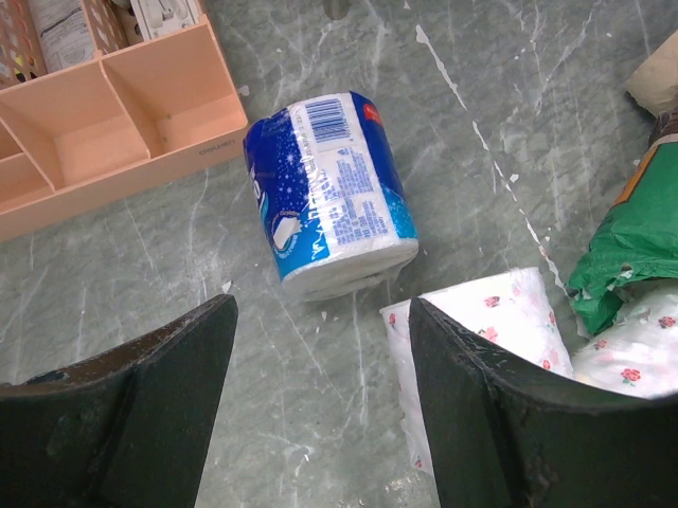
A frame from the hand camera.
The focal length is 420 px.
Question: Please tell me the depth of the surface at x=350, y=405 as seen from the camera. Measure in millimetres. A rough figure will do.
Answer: From where the picture was taken, the surface at x=350, y=405 is about 330 mm away.

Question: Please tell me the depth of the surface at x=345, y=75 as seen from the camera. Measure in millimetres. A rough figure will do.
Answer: From where the picture was taken, the surface at x=345, y=75 is about 388 mm away.

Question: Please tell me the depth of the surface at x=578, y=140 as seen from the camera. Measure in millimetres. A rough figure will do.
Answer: From where the picture was taken, the surface at x=578, y=140 is about 371 mm away.

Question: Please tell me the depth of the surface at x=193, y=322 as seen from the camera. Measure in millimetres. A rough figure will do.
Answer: From where the picture was taken, the surface at x=193, y=322 is about 113 mm away.

